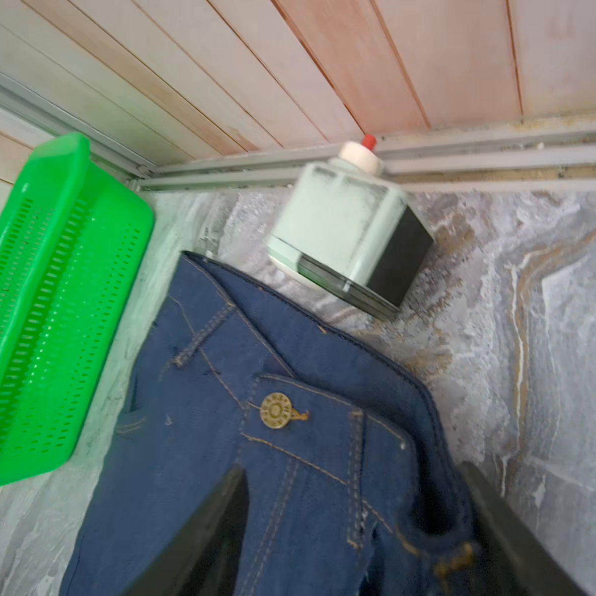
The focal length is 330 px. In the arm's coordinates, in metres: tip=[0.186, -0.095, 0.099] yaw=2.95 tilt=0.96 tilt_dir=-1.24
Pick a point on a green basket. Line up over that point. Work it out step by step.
Green basket: pixel (46, 296)
Spot straight below the gripper: (440, 453)
Offset right in the image ≈ -0.347 m
Offset up in the image ≈ 0.118 m
Image right, in the arm's axes = (cos(yaw), sin(yaw)) = (cos(2.95), sin(2.95)) = (-0.982, 0.190)
Image up, in the arm's axes = (-sin(yaw), cos(yaw)) = (-0.190, -0.982)
Move = offset right × image right + offset up × image up = -0.347 × (-0.982, 0.190) + 0.118 × (-0.190, -0.982) = (0.318, -0.182) m
Goal = tip + move = (0.186, -0.095) + (0.318, -0.182) = (0.504, -0.277) m
Length of the move = √(0.318² + (-0.182)²) = 0.366 m
Lined up already (within 0.02 m)? 0.366 ≥ 0.02, so no
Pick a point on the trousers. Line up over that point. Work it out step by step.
Trousers: pixel (258, 390)
Spot straight below the gripper: (440, 453)
Offset right in the image ≈ -0.125 m
Offset up in the image ≈ 0.032 m
Image right, in the arm's axes = (cos(yaw), sin(yaw)) = (cos(2.95), sin(2.95)) = (-0.982, 0.190)
Image up, in the arm's axes = (-sin(yaw), cos(yaw)) = (-0.190, -0.982)
Move = offset right × image right + offset up × image up = -0.125 × (-0.982, 0.190) + 0.032 × (-0.190, -0.982) = (0.117, -0.055) m
Goal = tip + move = (0.186, -0.095) + (0.117, -0.055) = (0.303, -0.150) m
Length of the move = √(0.117² + (-0.055)²) = 0.129 m
Lined up already (within 0.02 m)? 0.129 ≥ 0.02, so no
